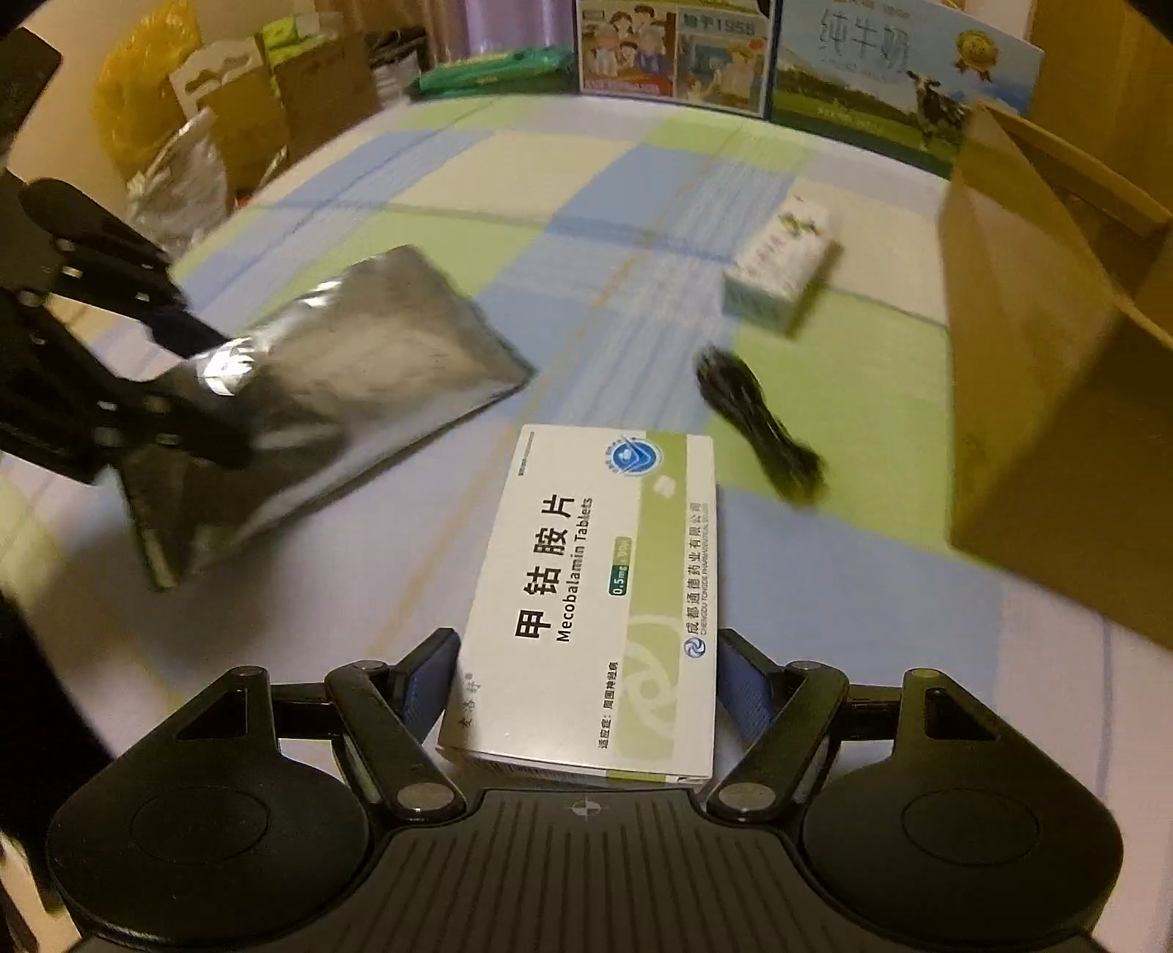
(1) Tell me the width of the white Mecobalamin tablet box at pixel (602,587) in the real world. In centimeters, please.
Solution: Something like 6.0 cm.
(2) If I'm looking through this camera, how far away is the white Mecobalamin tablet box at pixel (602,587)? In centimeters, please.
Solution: 13.5 cm from the camera.
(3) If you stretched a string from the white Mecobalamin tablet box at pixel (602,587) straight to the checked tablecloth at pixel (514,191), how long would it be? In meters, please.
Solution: Best guess: 0.351 m.
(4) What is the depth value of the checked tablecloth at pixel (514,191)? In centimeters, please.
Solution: 36.5 cm, roughly.
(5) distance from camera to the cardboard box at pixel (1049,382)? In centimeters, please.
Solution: The cardboard box at pixel (1049,382) sits about 12.8 cm away.
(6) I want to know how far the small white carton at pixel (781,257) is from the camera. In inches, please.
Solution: It's roughly 10.4 in from the lens.
